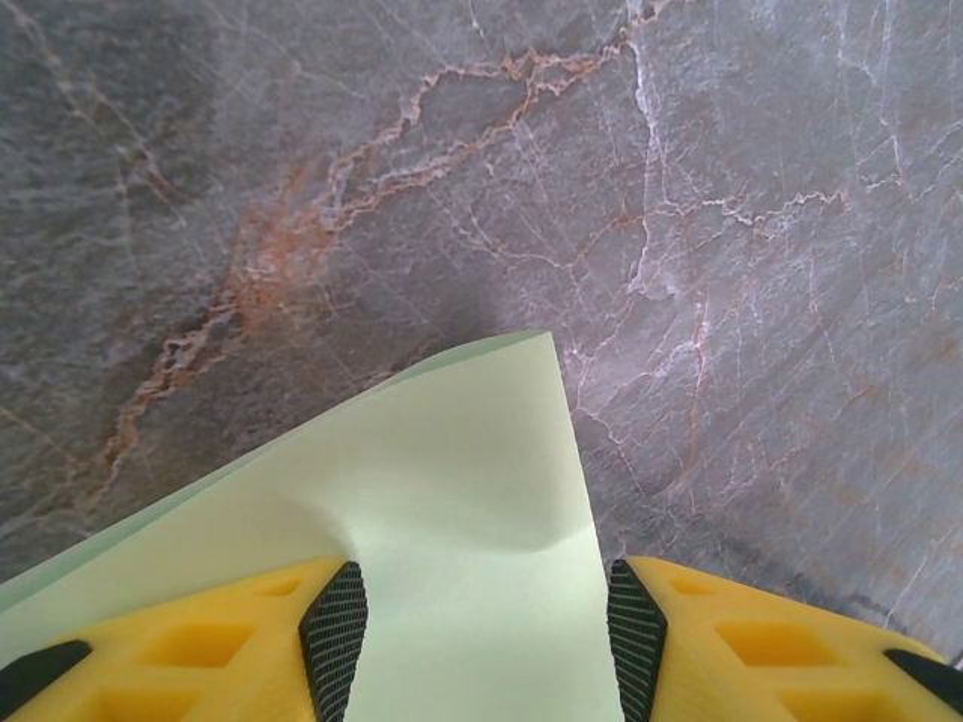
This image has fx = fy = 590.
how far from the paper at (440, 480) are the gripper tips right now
1.7 cm
